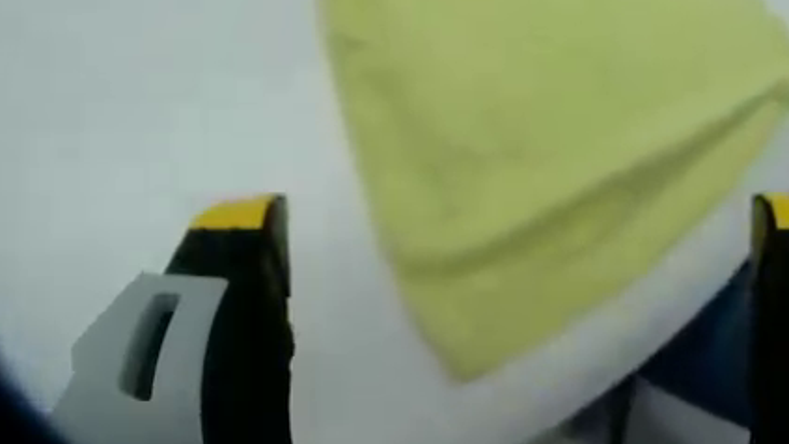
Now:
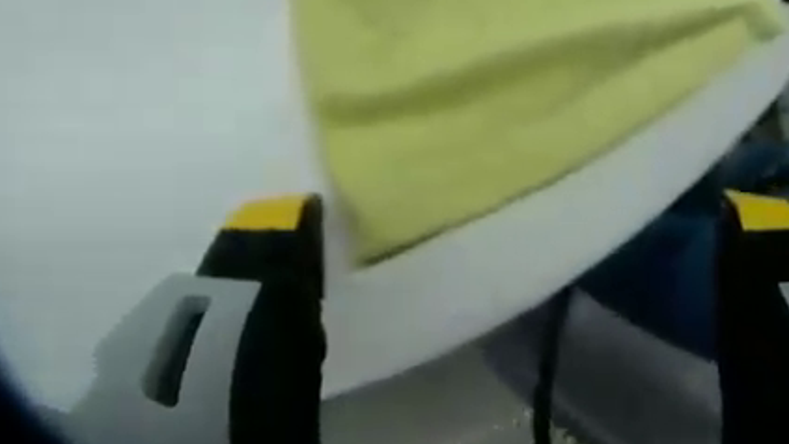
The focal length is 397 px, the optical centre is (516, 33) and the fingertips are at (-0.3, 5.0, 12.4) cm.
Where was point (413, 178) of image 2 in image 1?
[490, 316]
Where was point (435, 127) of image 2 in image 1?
[506, 272]
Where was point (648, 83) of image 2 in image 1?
[694, 187]
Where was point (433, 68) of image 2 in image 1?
[500, 227]
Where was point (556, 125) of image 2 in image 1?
[613, 248]
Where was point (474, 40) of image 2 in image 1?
[533, 189]
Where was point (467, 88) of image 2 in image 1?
[531, 234]
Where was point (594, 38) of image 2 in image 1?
[642, 161]
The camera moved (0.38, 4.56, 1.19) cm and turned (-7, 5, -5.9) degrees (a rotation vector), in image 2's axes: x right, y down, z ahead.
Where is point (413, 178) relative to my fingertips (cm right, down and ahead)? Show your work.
In image 1: (490, 316)
Lens distortion: too large to triangulate
Depth ≈ 13.3 cm
Right of the camera ≈ -3.7 cm
Down from the camera ≈ 5.2 cm
Offset = (right, down, depth) − fingertips = (-3.7, 5.2, 13.3) − (-0.3, 5.0, 12.4) = (-3.4, 0.2, 0.9) cm
Would the fingertips close on that exact spot? maybe
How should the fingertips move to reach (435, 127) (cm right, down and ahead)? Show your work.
In image 1: (506, 272)
Lens distortion: too large to triangulate
Depth ≈ 14.5 cm
Right of the camera ≈ -3.1 cm
Down from the camera ≈ 3.6 cm
Offset = (right, down, depth) − fingertips = (-3.1, 3.6, 14.5) − (-0.3, 5.0, 12.4) = (-2.8, -1.4, 2.1) cm
Would the fingertips close on that exact spot? no
